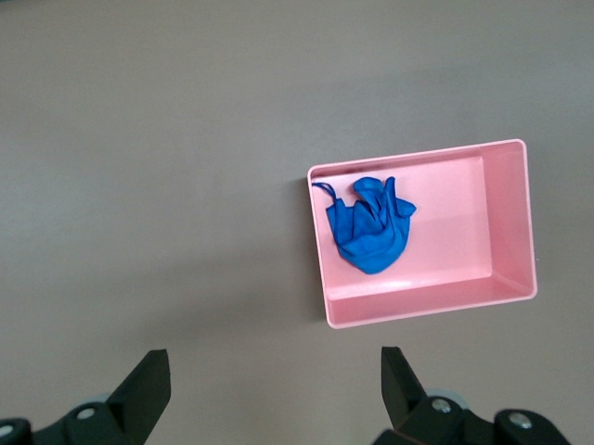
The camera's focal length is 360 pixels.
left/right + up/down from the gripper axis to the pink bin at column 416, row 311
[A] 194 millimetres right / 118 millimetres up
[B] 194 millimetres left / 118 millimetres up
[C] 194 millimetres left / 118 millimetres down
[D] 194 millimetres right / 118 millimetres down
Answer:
D
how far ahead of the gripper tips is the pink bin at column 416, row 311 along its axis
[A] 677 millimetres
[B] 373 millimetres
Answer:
B
